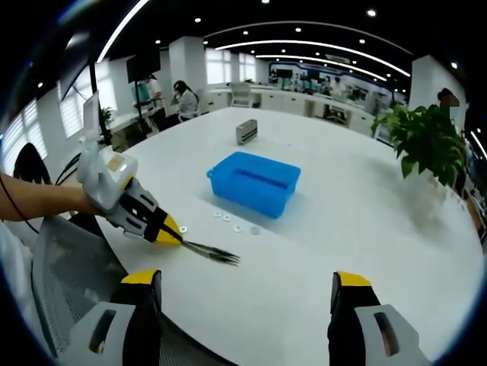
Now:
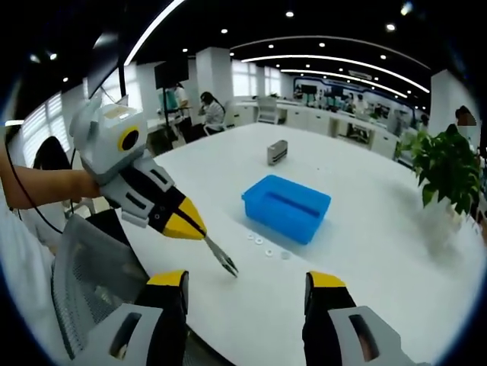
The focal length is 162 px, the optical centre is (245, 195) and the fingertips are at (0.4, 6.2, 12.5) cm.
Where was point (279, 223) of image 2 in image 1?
[246, 197]
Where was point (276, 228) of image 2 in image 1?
[245, 204]
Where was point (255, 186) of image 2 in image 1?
[221, 163]
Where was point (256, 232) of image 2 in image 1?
[224, 209]
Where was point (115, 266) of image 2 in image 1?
[90, 258]
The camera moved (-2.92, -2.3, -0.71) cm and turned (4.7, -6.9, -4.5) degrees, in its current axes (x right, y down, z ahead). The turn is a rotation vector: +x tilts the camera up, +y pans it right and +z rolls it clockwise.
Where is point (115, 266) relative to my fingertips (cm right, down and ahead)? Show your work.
Match in image 1: (90, 258)
Lens distortion: too large to triangulate
Estimated depth ≈ 20.3 cm
Right of the camera ≈ -24.0 cm
Down from the camera ≈ 13.1 cm
Offset = (right, down, depth) - fingertips = (-24.0, 13.1, 20.3) - (0.4, 6.2, 12.5) = (-24.4, 6.9, 7.8) cm
Between the fingers? no
